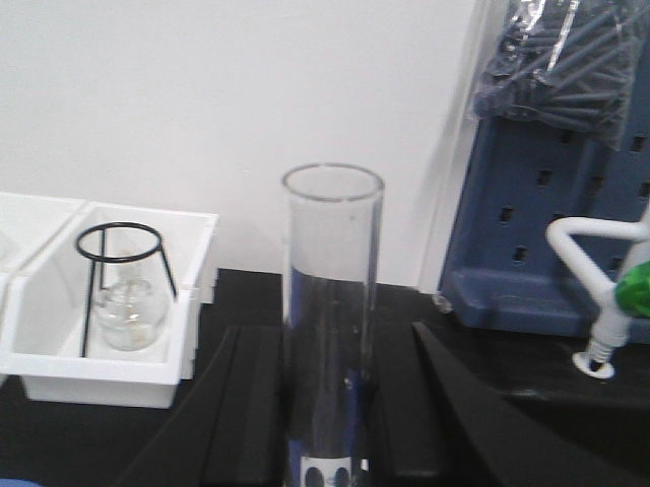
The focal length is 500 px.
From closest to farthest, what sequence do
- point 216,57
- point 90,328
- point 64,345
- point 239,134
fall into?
point 90,328, point 64,345, point 216,57, point 239,134

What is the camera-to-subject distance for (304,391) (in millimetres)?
98

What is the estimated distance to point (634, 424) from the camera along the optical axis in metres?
0.574

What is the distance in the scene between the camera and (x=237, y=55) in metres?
0.600

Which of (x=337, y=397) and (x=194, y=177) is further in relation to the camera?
(x=194, y=177)

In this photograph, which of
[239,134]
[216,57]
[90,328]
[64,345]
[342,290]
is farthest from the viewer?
[239,134]

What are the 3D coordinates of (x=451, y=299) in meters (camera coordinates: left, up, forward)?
(-0.166, -0.092, 0.676)

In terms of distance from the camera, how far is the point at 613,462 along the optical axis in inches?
23.55

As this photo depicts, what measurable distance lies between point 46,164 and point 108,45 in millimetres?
180

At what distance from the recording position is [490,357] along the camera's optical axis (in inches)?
24.21

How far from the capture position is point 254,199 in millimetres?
680

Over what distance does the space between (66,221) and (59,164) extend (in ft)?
0.428

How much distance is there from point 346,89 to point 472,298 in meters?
0.305

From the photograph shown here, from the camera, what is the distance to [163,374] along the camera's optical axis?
0.437m

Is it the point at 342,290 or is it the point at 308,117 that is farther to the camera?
the point at 308,117

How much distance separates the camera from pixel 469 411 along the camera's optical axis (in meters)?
0.078

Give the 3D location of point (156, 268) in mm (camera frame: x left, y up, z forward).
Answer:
(177, -40, 529)

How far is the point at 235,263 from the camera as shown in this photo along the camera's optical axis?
72.3 cm

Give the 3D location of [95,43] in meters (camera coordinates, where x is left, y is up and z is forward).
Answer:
(0.268, 0.218, 0.592)

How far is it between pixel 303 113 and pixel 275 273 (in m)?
0.236

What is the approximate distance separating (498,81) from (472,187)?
6.04 inches

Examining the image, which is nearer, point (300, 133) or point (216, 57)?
point (216, 57)

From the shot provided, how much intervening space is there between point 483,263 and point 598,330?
0.282 m
